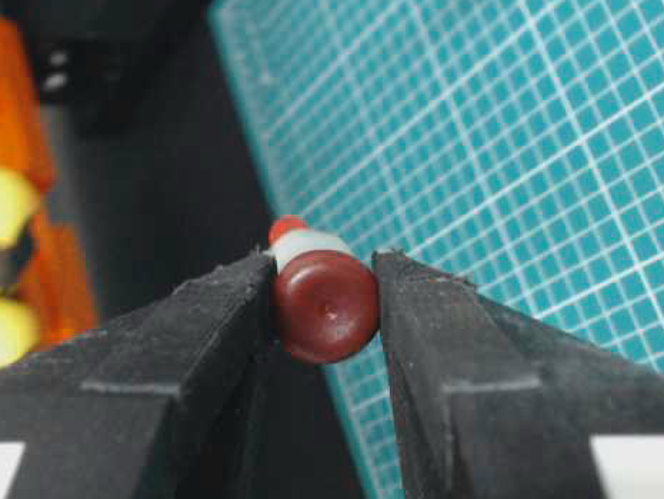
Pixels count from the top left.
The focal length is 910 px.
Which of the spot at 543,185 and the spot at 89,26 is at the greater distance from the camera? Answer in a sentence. Comparing how far the spot at 543,185 and the spot at 89,26 are from the camera, the farther is the spot at 89,26.
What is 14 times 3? It's 42.
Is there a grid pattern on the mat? Yes, the mat has a grid of white lines.
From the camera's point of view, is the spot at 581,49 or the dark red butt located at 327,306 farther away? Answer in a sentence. Between the dark red butt located at 327,306 and the spot at 581,49, the more distant from the lens is the spot at 581,49.
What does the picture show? Two dark gripper fingers hold an object with a round, dark red end above a black surface and a teal mat with a white grid, with blurry orange and yellow items at the left.
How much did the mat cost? I can't tell the mat's price from the photo.
